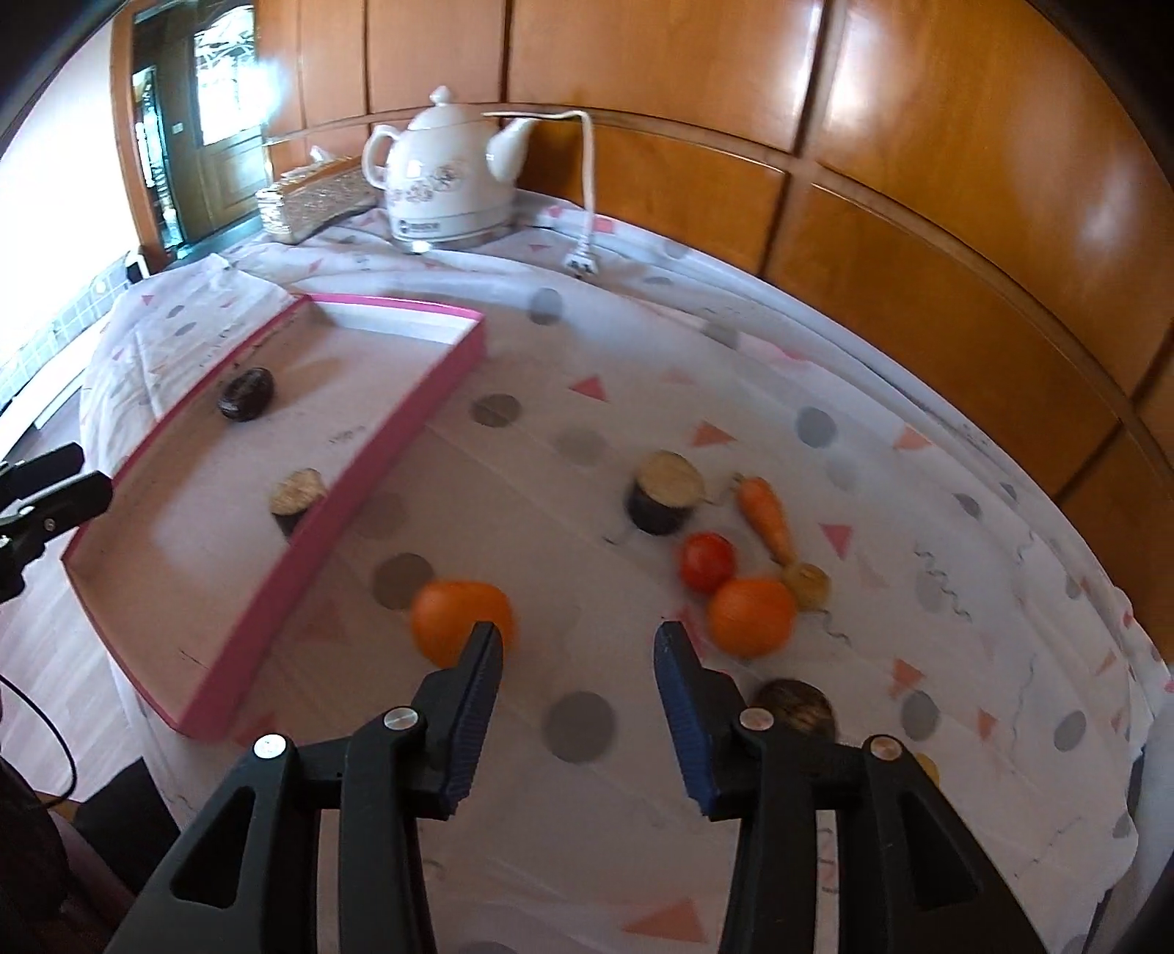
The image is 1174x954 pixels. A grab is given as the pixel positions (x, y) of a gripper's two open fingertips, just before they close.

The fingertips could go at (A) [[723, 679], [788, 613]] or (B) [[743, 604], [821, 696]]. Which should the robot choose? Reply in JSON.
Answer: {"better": "A", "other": "finger_hits_object"}

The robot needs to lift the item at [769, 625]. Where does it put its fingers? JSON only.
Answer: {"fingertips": [[699, 580], [781, 675]]}

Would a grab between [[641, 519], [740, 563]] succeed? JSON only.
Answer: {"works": false, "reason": "finger_hits_object"}

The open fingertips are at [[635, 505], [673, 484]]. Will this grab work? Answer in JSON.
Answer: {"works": false, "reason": "too_narrow"}

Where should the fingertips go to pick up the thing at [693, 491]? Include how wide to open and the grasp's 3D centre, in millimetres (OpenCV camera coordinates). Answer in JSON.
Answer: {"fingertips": [[613, 481], [710, 522]], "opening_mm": 56, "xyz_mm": [44, -6, 236]}

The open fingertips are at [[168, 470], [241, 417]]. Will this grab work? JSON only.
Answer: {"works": false, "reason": "finger_hits_object"}

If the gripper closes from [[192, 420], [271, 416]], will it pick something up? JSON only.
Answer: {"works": false, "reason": "blocked"}

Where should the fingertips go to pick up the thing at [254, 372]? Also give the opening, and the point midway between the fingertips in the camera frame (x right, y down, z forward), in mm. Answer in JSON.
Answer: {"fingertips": [[213, 426], [288, 379]], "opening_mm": 68, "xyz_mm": [-235, -79, 254]}

